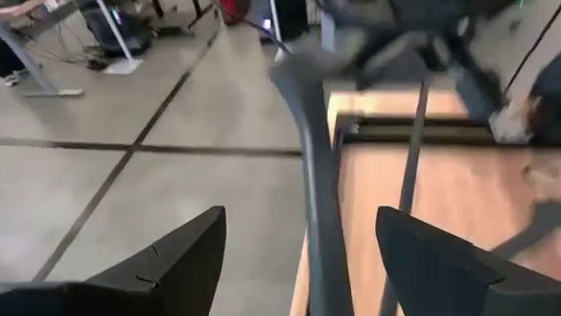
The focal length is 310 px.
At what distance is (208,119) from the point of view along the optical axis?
229.5 centimetres

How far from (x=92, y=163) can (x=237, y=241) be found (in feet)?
4.346

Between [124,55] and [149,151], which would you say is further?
[124,55]

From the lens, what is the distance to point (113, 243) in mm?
1625

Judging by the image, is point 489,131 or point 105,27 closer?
point 489,131

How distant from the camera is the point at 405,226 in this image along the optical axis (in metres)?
0.088

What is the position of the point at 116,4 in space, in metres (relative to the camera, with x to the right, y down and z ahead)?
(-1.718, -1.607, 3.213)

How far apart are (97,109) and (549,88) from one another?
2.967m

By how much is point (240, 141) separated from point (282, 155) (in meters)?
0.330

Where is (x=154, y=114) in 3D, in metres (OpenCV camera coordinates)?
(-1.006, -0.345, 2.461)

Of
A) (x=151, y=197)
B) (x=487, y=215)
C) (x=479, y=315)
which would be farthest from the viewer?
(x=151, y=197)

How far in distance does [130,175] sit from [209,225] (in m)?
2.131

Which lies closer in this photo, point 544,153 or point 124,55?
point 544,153

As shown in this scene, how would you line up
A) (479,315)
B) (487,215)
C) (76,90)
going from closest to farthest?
(479,315) → (487,215) → (76,90)

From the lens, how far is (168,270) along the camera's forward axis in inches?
2.40

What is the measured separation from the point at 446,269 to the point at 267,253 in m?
1.455

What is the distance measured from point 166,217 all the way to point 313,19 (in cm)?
221.0

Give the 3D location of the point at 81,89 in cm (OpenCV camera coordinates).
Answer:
(-193.8, -66.5, 297.1)

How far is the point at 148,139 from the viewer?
223.5 centimetres

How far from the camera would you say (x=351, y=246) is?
0.498m

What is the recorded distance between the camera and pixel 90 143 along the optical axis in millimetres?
2317

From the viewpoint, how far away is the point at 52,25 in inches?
116.39

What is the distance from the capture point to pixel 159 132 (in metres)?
2.281
